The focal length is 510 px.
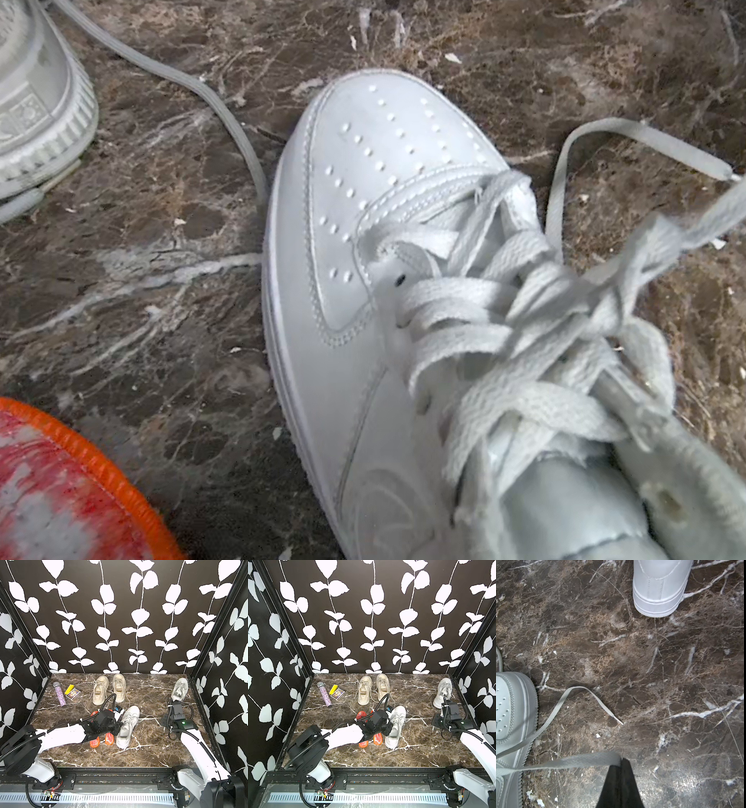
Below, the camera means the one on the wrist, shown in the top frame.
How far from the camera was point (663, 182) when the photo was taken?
242 mm

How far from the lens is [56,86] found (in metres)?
0.220

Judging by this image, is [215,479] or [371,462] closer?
[371,462]

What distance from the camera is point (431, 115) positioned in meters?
0.182

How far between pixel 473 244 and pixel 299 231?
0.059m

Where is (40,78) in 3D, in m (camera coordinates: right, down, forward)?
(-0.113, -0.064, 0.213)

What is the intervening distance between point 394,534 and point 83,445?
0.120m

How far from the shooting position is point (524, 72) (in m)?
0.271

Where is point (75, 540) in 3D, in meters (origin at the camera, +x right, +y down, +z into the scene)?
(-0.088, 0.075, 0.168)

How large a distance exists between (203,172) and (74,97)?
0.163 feet

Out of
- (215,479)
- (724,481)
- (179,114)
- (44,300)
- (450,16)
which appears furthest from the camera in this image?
(450,16)

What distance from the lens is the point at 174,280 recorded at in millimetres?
216

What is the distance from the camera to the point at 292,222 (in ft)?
0.569

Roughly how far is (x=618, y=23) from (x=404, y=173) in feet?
0.684

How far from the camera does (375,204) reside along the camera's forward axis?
0.161 meters

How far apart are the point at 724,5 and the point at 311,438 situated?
1.124ft

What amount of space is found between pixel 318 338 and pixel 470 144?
0.258 feet

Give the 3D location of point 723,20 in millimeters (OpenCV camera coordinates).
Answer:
(211, -146, 295)

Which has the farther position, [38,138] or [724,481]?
[38,138]

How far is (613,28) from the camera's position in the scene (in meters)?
0.288

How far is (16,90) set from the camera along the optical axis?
20.7 centimetres

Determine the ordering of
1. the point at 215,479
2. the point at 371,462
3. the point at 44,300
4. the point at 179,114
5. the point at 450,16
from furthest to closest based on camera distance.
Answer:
the point at 450,16, the point at 179,114, the point at 44,300, the point at 215,479, the point at 371,462

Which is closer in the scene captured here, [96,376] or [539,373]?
[539,373]
